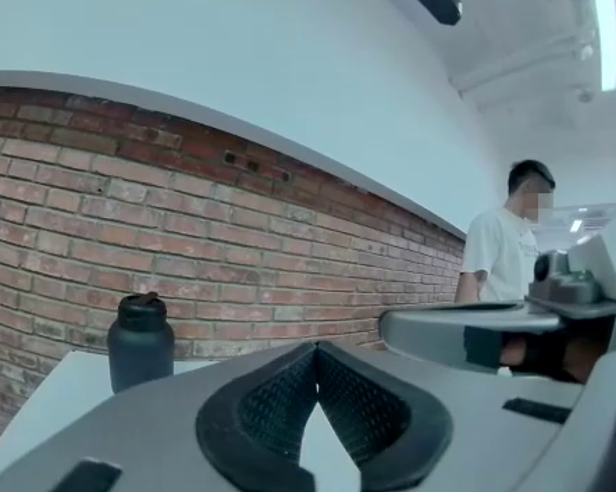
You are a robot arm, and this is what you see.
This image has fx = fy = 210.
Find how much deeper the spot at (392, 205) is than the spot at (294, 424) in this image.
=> 923 mm
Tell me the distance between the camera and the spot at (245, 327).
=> 622 mm
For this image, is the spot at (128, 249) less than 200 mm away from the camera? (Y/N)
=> N
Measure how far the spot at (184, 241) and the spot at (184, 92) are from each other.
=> 385 mm
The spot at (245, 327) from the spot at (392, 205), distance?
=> 869 mm
